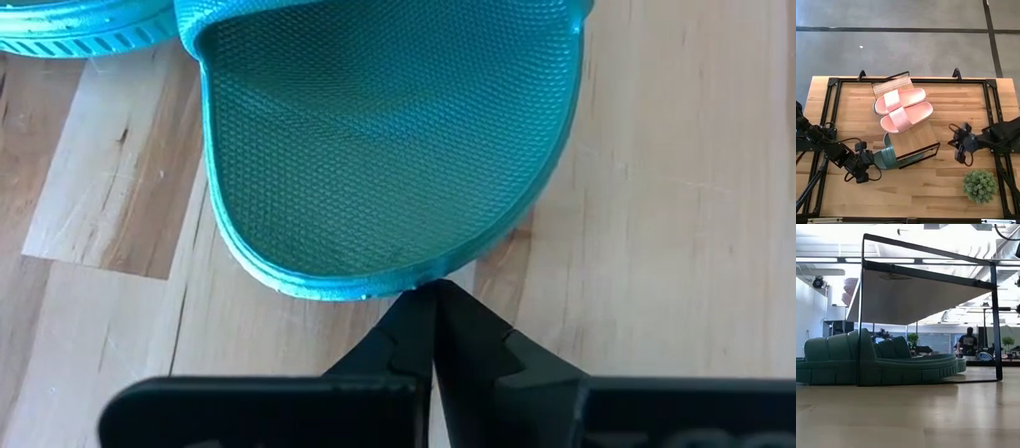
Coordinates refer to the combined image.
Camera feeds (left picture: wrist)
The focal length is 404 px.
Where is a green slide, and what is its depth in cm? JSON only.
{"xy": [388, 150], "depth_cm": 11.0}
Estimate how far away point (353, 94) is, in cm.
11.4
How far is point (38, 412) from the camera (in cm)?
11.0
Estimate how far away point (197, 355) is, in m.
0.114
